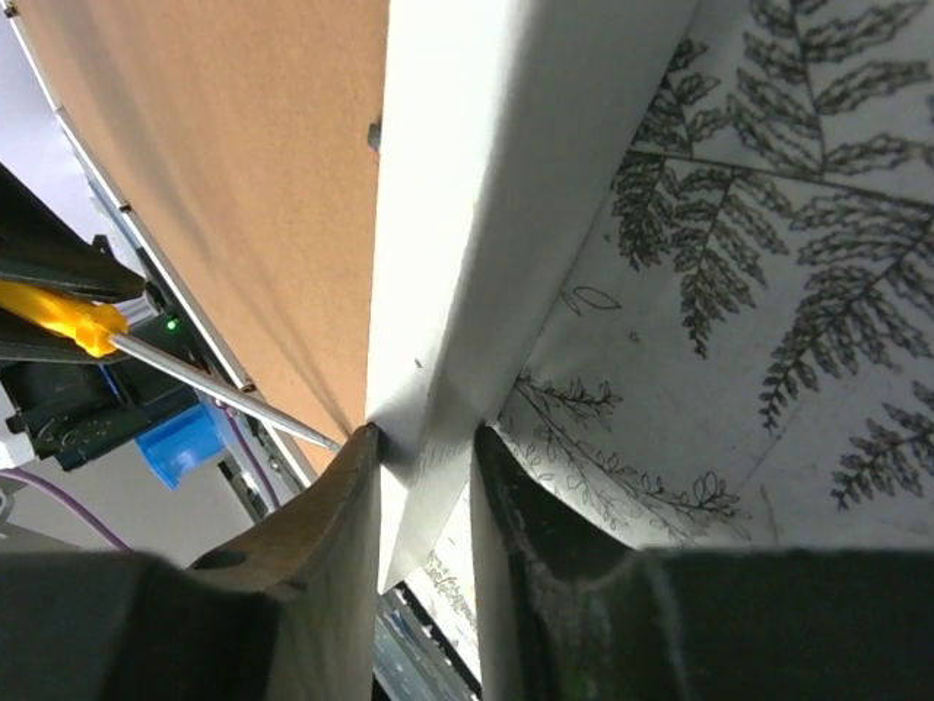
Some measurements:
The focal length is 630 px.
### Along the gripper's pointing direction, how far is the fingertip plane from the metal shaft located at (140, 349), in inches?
2.0 inches.

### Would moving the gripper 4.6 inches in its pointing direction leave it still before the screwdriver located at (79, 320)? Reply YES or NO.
NO.

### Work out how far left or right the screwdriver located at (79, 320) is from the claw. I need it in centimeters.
11.1 centimeters left.

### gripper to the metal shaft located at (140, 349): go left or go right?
Left.

